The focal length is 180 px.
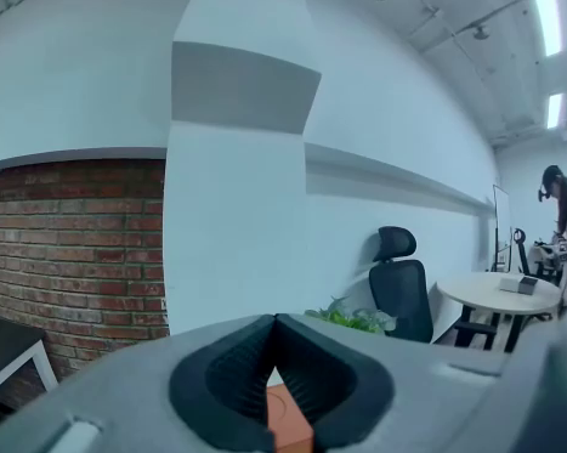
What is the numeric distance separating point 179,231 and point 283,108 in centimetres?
46.5

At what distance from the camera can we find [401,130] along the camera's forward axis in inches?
34.19

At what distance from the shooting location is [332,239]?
842mm

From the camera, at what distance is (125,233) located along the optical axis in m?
0.533

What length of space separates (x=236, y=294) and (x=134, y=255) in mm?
422

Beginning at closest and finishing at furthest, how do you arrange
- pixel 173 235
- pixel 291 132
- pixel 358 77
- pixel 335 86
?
1. pixel 173 235
2. pixel 291 132
3. pixel 335 86
4. pixel 358 77

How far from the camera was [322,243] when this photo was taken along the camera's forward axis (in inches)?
32.32

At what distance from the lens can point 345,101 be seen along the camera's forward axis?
0.708 meters

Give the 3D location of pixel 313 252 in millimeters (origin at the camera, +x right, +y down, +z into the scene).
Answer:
(135, 113, 802)

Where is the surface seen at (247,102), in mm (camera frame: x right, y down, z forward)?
(-101, -355, 458)

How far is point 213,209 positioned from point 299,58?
0.494 meters

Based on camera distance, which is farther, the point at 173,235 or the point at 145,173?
the point at 145,173

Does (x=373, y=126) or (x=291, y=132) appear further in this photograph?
(x=373, y=126)

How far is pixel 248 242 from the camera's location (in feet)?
1.647

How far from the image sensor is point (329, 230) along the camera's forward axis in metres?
0.837

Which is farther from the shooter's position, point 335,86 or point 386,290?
point 386,290

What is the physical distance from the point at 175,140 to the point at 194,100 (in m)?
0.124

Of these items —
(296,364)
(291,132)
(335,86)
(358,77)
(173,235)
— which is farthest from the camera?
(358,77)

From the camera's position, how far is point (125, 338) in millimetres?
504

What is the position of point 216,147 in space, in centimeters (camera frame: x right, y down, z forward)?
(-18.8, -22.6, 47.6)

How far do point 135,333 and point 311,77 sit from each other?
107.3cm

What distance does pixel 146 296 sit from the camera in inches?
21.74

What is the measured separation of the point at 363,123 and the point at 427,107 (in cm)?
97.0
